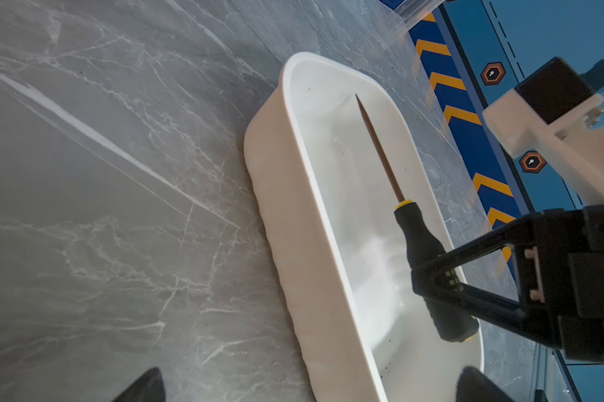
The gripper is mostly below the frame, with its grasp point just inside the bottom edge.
After a 20 cm push forward along its pointing axis, is the end effector still shy of the screwdriver?
no

Which side of the fingers is the screwdriver on, and how far over?
Maybe 9.7 cm right.

